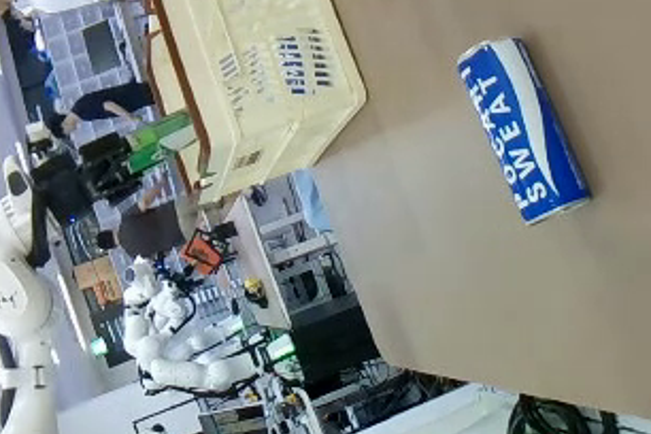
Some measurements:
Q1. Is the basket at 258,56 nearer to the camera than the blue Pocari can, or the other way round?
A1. blue Pocari can

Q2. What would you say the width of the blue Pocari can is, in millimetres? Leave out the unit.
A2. 50

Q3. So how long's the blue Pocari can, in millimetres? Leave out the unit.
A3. 127

